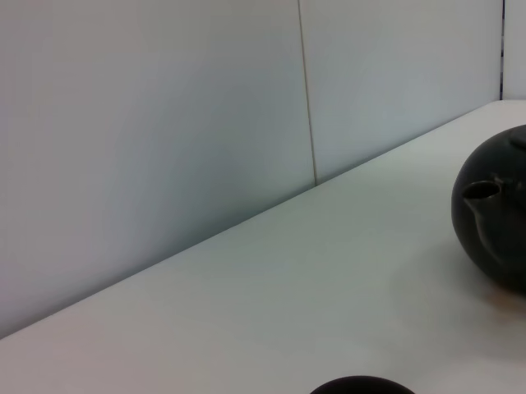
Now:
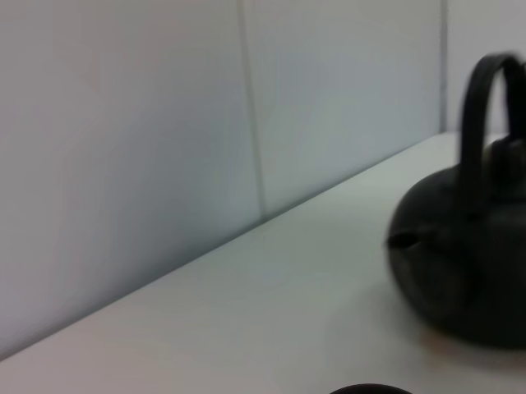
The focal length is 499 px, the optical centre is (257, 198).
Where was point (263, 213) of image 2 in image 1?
[315, 176]
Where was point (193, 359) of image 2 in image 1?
[253, 310]
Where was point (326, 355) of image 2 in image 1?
[388, 310]
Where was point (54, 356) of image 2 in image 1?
[119, 304]
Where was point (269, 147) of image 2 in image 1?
[322, 109]
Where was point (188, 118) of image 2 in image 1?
[244, 77]
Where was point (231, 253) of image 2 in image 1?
[284, 214]
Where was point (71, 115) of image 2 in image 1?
[134, 71]
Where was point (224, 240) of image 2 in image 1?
[276, 203]
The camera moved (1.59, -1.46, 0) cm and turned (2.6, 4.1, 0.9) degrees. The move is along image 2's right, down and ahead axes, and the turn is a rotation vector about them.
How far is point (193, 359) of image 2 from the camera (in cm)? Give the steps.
Same point in image 1: (253, 310)
Lens distortion: small
Corrected for the turn = (253, 310) rotated by (-2.6, -4.1, -0.9) degrees = (219, 335)
Shift in x = 219 - 193 = 26 px
Pixels from centre = 219 - 257 = -38 px
Depth = (focal length · move right - pixels from centre · move ahead) / shift = (499 · 1.59 - (-38) · 0) / 26 = (793.41 - 0) / 26 = 793.41 / 26 = 30.5 cm
